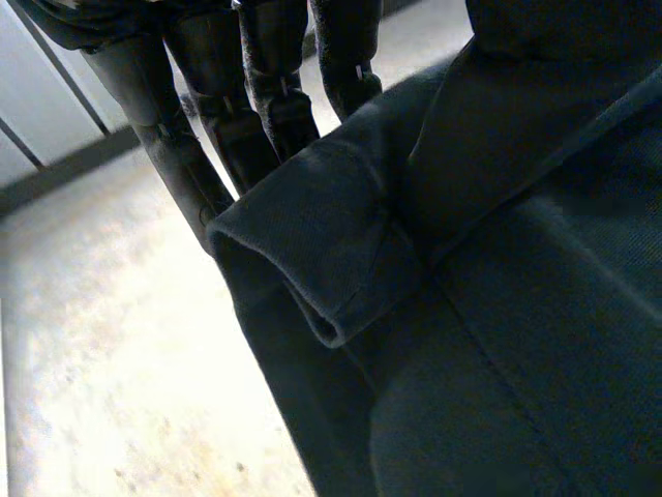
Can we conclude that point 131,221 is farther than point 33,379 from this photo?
Yes

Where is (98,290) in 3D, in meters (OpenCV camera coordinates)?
(-0.489, 0.081, 0.845)

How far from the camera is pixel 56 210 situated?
43.43 inches

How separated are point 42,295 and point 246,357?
0.547 metres

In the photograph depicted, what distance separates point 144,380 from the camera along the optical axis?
2.189 ft

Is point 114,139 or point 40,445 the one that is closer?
point 40,445

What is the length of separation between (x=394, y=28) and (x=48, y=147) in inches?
45.67

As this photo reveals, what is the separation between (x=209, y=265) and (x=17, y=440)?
0.414 m

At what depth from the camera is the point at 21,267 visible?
3.160ft

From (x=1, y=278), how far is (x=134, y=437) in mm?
642

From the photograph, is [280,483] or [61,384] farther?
[61,384]

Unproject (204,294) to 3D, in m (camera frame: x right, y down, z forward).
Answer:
(-0.242, 0.081, 0.768)

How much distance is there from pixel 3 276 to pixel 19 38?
1.892ft

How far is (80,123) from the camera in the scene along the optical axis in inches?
44.95

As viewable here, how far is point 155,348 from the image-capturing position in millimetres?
707

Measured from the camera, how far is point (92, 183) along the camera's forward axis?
1.158 m

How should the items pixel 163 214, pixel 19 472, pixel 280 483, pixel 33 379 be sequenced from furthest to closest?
pixel 163 214
pixel 33 379
pixel 19 472
pixel 280 483

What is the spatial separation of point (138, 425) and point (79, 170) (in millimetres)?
888

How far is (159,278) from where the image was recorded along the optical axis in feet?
2.717

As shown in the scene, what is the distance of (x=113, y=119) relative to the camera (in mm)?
1180

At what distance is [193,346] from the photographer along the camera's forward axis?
0.691 metres

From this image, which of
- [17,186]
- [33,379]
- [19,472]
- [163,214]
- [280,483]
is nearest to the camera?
[280,483]

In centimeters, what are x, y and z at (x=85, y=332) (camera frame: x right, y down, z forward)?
(-47.3, 15.5, 77.2)
